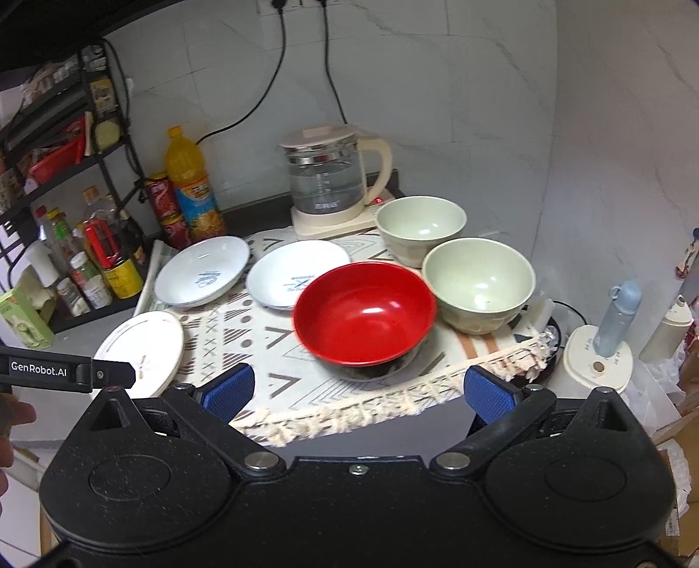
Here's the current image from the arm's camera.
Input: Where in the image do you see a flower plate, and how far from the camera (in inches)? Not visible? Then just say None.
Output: x=142, y=350, 18 inches
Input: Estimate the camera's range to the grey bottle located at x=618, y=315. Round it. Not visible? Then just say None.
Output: The grey bottle located at x=618, y=315 sits about 21 inches away.
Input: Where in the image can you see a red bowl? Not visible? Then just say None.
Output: x=365, y=321
